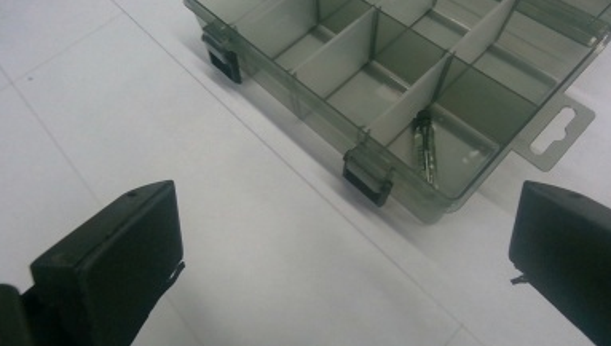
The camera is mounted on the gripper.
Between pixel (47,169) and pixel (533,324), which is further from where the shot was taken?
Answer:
pixel (47,169)
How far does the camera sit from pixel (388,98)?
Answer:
21.0 cm
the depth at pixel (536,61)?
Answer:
21.2 cm
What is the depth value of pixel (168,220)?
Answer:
8.5 cm
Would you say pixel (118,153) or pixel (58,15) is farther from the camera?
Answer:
pixel (58,15)
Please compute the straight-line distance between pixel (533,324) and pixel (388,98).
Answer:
13.8 cm
